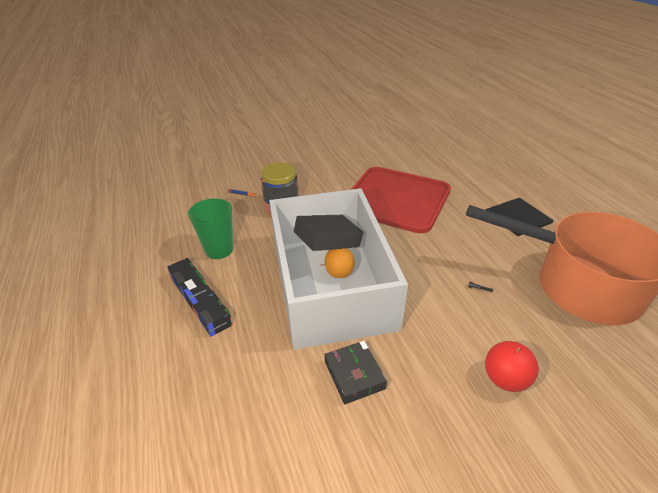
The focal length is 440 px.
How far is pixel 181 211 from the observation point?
110.6cm

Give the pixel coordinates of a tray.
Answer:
(403, 198)

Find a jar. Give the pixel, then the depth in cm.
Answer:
(278, 182), 101.3 cm

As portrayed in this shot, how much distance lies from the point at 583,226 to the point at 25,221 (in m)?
1.282

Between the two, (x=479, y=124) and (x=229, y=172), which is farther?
(x=479, y=124)

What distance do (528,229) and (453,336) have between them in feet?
0.825

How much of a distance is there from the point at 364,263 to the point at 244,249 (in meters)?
0.272

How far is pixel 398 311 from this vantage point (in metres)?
0.771

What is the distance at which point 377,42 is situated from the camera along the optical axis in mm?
2181

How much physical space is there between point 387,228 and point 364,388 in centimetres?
44.6

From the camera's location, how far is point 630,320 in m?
0.806

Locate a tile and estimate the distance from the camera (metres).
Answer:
[521, 213], 1.065 metres

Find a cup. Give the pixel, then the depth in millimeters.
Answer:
(213, 232), 906 millimeters

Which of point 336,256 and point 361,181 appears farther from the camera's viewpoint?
point 361,181

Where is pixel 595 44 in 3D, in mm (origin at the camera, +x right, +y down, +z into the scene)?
(1265, -960, 2096)

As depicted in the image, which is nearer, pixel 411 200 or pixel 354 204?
pixel 354 204

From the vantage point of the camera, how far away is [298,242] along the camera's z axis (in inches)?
39.40

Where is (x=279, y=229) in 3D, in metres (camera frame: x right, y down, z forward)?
(-0.096, -0.032, 0.849)

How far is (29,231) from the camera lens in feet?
3.458

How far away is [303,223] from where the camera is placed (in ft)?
2.845

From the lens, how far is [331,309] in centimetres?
73.1
